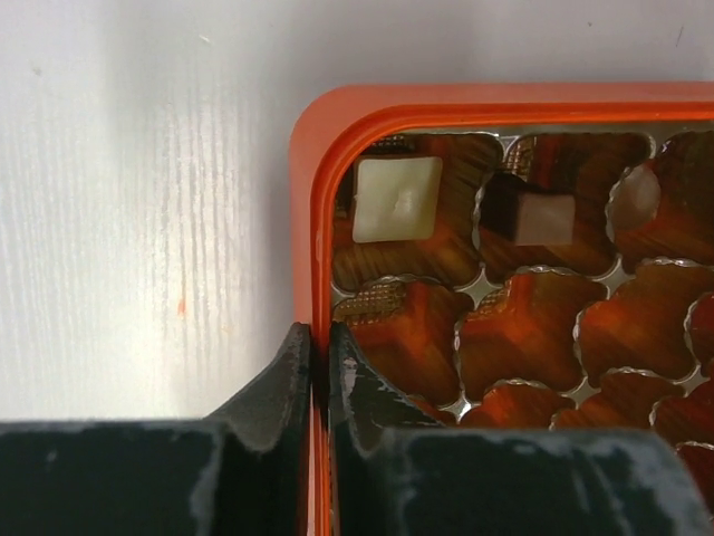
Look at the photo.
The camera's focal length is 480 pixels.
Relative to the camera, the point at <141, 229> sits at a depth of 188 mm.
From the lens, the point at <701, 191> is about 172 mm away.
From the viewpoint of this photo, the point at <617, 45> is 198 mm away.
The depth of the point at <671, 461> is 34 mm.
